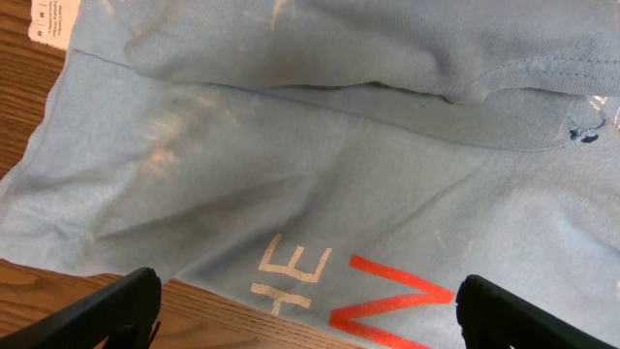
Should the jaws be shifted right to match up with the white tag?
No
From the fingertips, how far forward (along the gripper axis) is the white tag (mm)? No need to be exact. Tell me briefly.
Looks like 98 mm.
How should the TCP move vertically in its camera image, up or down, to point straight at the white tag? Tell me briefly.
Up in the wrist-cam view.
